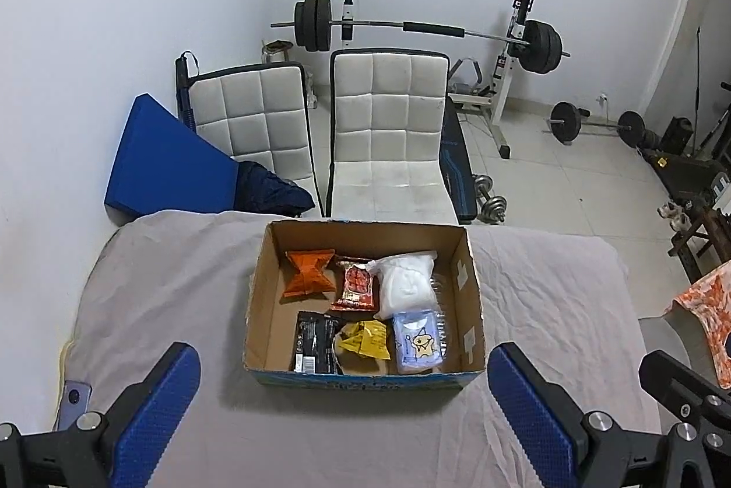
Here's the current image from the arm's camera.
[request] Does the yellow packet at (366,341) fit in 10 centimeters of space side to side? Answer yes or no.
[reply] Yes.
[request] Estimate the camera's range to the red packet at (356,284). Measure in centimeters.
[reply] The red packet at (356,284) sits about 59.9 centimeters away.
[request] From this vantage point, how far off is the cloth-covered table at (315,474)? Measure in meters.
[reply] The camera is 0.438 meters from the cloth-covered table at (315,474).
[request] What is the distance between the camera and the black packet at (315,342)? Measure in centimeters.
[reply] I'd say 54.8 centimeters.
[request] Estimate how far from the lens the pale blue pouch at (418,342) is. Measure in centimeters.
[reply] Roughly 53.3 centimeters from the viewpoint.
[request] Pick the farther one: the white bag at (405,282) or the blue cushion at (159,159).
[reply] The more distant is the blue cushion.
